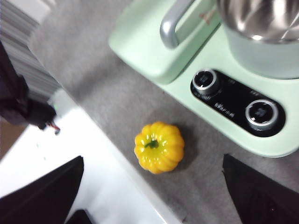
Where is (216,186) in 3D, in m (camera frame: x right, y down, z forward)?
(0.093, 0.111, 0.311)

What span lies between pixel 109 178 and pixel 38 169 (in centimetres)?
21.5

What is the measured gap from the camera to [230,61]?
0.304m

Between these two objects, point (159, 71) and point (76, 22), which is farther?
point (76, 22)

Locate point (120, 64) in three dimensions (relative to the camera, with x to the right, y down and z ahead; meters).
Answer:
(-0.075, -0.109, 0.489)

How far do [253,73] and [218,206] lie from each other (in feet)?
0.629

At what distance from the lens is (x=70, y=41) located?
2.018ft

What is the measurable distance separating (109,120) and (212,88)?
0.244 m

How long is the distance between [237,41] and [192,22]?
3.41 inches

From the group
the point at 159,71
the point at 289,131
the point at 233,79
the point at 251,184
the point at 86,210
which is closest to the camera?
the point at 251,184

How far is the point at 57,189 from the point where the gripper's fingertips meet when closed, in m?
0.052

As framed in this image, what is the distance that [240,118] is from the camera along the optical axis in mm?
270

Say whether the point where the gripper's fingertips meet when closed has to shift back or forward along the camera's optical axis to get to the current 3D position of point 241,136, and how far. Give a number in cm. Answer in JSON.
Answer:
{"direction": "forward", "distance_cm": 14.1}

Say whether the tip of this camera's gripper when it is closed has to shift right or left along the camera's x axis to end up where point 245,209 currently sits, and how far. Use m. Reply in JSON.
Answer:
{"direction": "right", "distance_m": 0.042}

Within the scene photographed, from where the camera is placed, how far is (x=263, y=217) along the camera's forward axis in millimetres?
84

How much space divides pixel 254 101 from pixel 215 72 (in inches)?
3.00

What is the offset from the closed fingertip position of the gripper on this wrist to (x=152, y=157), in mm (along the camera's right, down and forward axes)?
(-3, 41, 196)

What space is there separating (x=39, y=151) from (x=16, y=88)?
0.716 ft

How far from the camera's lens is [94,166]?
1.411 ft

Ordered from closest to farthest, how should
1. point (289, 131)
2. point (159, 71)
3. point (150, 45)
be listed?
point (289, 131) < point (159, 71) < point (150, 45)

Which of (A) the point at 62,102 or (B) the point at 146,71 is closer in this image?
(B) the point at 146,71

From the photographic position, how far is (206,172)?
1.062 feet

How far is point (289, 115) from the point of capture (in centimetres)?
24.7

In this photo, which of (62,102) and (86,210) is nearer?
(86,210)

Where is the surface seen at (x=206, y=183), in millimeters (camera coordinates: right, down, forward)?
(80, 109, 319)

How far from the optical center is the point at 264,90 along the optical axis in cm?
26.9

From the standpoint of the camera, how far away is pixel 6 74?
13.03 inches
